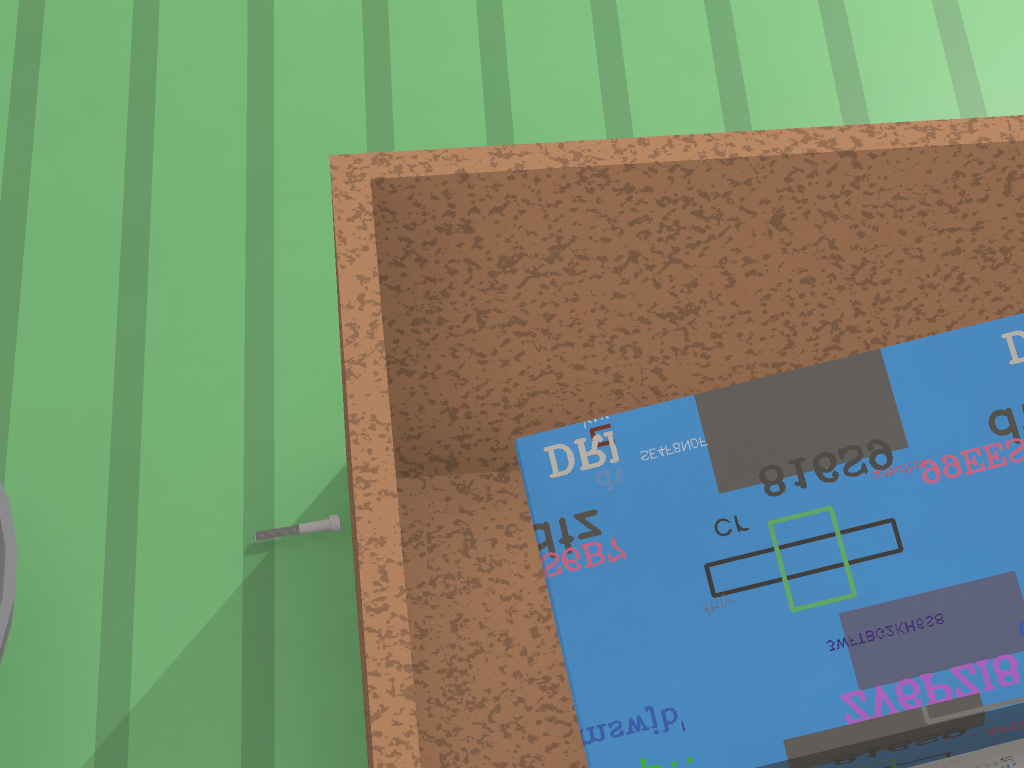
What depth does the camera see the bolt at 301,528 at?
A: 81.6 cm B: 44.8 cm C: 271.4 cm D: 148.8 cm

A

What's the distance from my viewpoint to pixel 891,442?
A: 98.5 cm B: 69.5 cm

B

Guess how far pixel 579,608 is from the lens.
A: 69.0 cm B: 151.6 cm

A

So which is further, pixel 1020,537 or pixel 844,329?
A: pixel 844,329 B: pixel 1020,537

A

